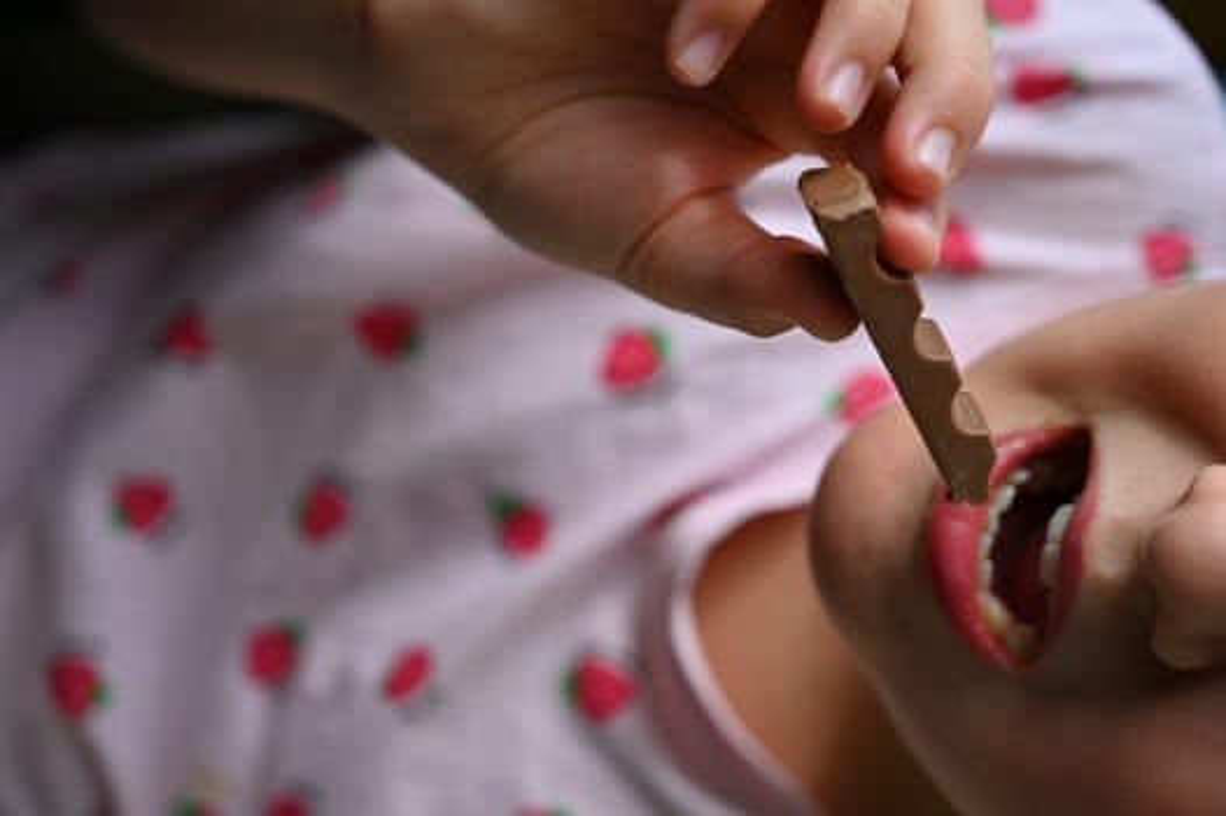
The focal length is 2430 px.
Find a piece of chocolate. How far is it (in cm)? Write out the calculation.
Position in the image: (900, 332)
Edge pixels: (821, 169), (984, 500)
Span in pixels = sqrt((984 - 821)^2 + (500 - 169)^2) = 369 px
True span ≈ 6.3 cm
Distance from the camera = focal length * true span / span in pixels = 2430 * 6.3 / 369 = 41.5 cm
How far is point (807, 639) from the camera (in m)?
0.581
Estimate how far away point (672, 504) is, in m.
0.602
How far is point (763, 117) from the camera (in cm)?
48.5
